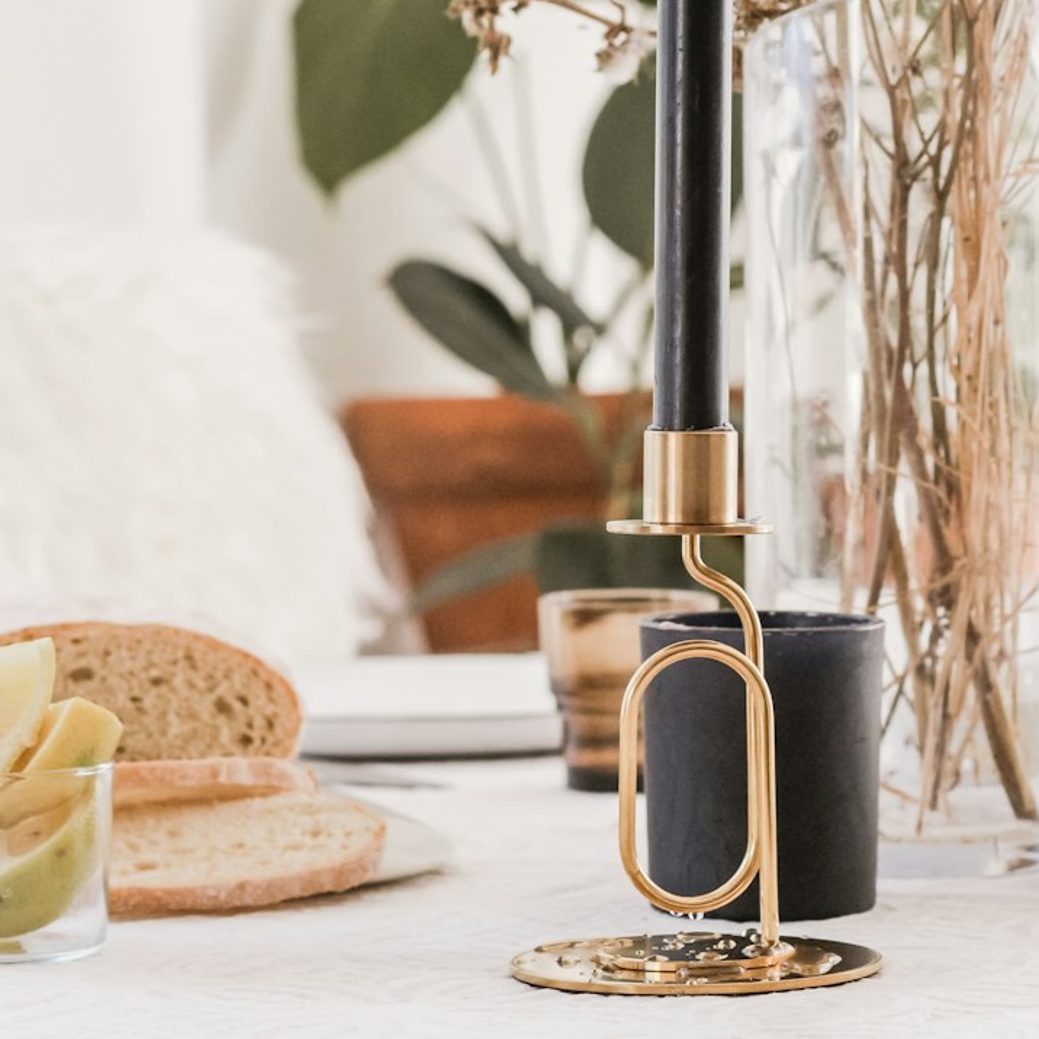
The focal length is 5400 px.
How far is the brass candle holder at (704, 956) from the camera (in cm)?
163.8
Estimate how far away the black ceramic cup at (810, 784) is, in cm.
171.3
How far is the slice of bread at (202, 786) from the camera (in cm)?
186.3
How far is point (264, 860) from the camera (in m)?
1.81
